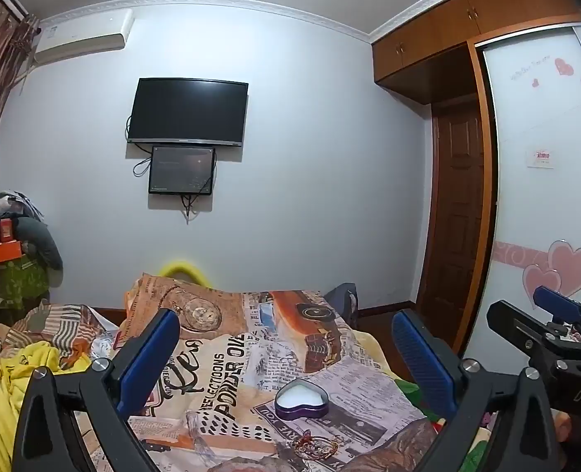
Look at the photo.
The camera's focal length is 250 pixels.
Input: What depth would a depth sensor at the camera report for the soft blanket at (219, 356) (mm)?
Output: Its depth is about 528 millimeters.
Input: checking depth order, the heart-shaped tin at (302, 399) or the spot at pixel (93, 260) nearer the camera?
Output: The heart-shaped tin at (302, 399) is closer.
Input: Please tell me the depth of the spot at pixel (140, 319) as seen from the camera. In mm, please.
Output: Roughly 666 millimeters.
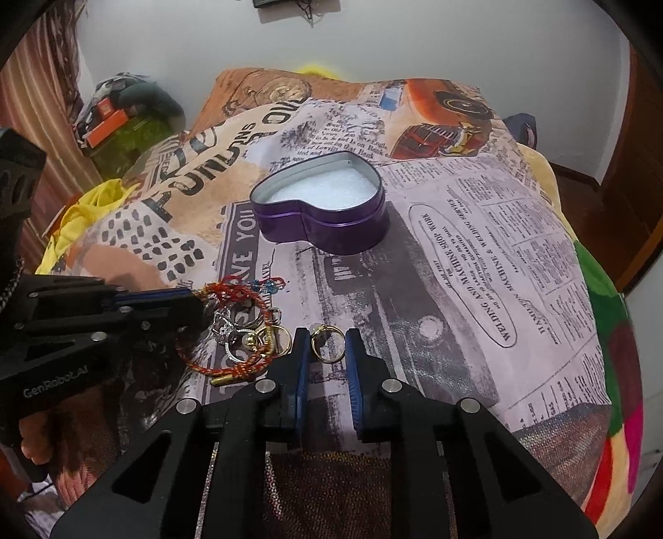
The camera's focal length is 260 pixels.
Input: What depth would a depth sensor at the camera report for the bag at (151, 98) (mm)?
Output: Its depth is about 1017 millimeters.
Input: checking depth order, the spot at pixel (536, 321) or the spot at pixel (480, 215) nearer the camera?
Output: The spot at pixel (536, 321) is closer.
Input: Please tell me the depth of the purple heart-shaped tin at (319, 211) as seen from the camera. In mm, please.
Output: Roughly 156 millimeters.
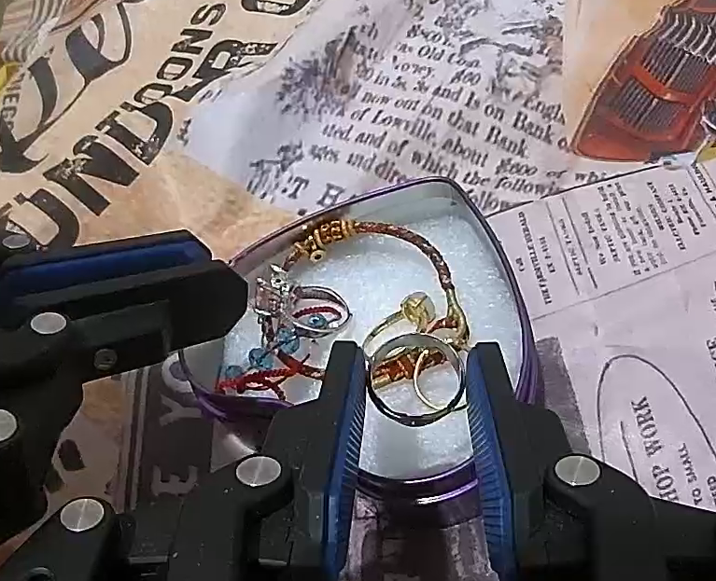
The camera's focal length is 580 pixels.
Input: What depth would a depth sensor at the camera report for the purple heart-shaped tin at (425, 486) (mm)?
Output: Its depth is about 129 millimeters.
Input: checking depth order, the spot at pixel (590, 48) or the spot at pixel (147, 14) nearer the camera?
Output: The spot at pixel (590, 48) is closer.
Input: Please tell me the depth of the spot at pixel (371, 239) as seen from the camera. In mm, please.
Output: Roughly 184 millimeters.
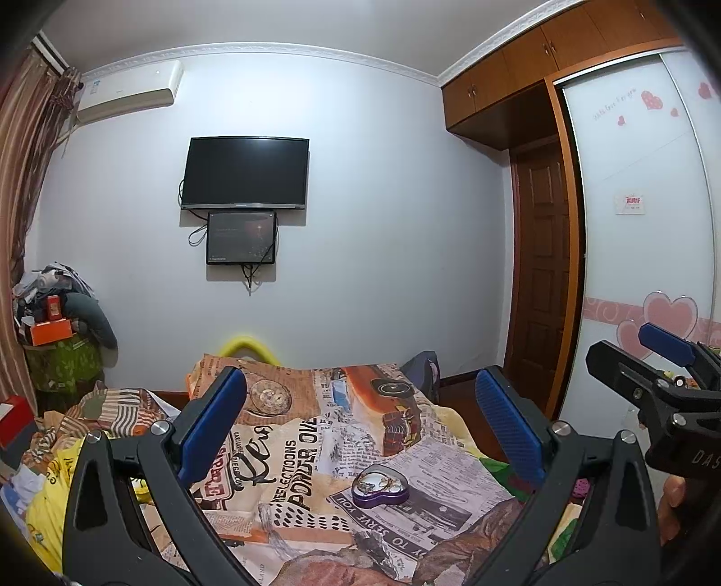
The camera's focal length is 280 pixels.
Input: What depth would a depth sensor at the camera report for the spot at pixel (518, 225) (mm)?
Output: Its depth is about 2032 millimeters.
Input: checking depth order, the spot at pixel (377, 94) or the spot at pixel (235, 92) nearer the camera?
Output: The spot at pixel (235, 92) is closer.
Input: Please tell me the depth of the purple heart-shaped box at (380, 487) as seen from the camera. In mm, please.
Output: Roughly 410 millimeters.
